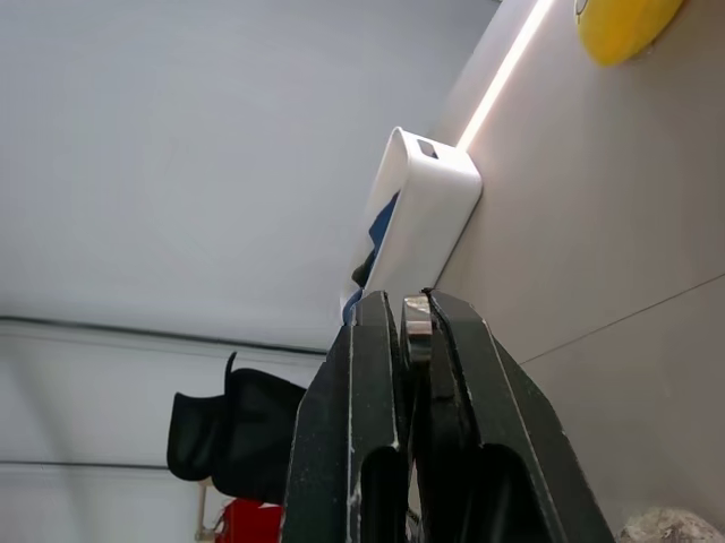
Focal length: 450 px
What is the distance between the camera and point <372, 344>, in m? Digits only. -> 0.072
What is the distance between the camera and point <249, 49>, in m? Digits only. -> 0.838
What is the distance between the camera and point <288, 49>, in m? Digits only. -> 0.833
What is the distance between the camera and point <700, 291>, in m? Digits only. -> 0.215
